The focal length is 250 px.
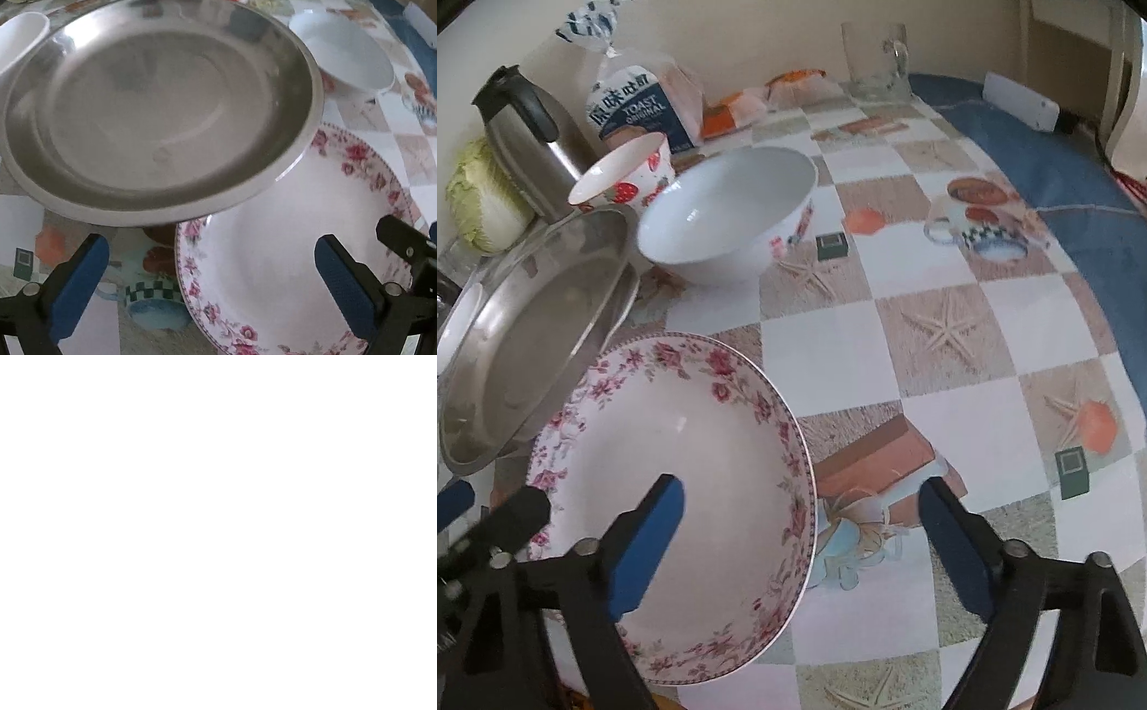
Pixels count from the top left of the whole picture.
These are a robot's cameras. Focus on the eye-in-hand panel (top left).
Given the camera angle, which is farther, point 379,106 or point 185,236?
point 379,106

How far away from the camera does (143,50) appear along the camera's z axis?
19.6 cm

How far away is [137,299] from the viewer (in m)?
0.147

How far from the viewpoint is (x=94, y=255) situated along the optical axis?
0.088 m

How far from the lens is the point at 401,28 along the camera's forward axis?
0.325m

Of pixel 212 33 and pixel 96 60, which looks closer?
pixel 96 60

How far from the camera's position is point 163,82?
0.183 meters

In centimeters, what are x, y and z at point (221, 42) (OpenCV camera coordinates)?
(0.4, -12.3, 20.6)

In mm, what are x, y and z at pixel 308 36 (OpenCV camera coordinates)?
(95, -143, 216)

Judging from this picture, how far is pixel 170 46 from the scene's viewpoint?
0.657ft

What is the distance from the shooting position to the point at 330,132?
17.9 cm

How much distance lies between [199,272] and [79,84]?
17.4 cm

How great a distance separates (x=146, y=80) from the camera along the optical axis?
18.2 cm

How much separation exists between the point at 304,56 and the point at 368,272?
15.1 cm

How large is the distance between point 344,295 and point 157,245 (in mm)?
123

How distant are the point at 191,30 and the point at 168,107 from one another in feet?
0.318

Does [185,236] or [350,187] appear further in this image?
[350,187]

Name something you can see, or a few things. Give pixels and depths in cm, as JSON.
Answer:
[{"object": "steel pan", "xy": [158, 106], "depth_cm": 17.3}]
